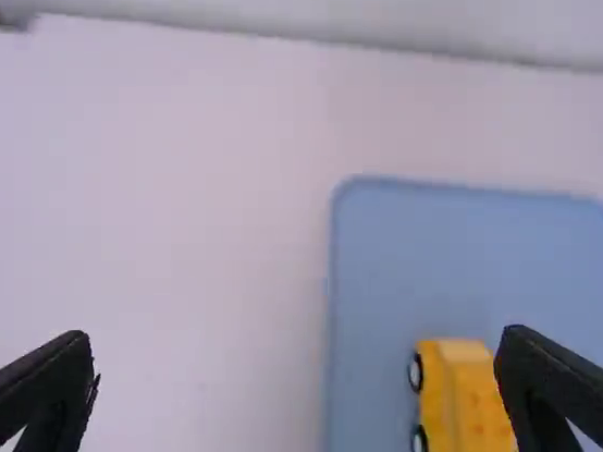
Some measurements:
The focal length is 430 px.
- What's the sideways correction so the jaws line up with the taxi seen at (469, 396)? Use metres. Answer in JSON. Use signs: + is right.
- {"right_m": 0.110}
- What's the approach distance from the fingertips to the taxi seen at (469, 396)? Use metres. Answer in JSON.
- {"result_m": 0.116}
